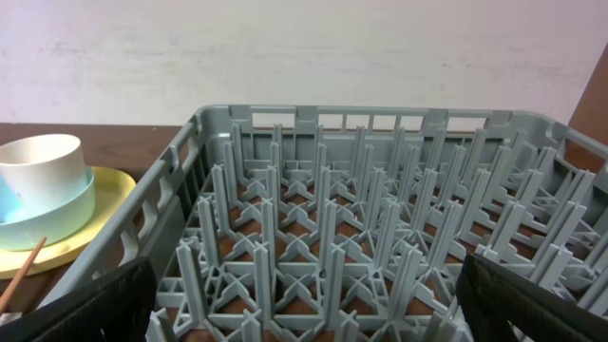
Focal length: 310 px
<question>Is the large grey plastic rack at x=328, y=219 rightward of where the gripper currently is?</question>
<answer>Yes.</answer>
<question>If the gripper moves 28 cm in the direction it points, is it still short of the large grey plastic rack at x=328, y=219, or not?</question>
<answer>No.</answer>
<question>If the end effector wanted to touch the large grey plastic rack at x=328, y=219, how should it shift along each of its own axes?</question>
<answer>2.2 cm to the right, 8.0 cm down, 15.4 cm forward.</answer>
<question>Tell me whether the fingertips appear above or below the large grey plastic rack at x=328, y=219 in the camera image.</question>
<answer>Below.</answer>
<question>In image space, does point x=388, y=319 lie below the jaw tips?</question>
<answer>Yes.</answer>
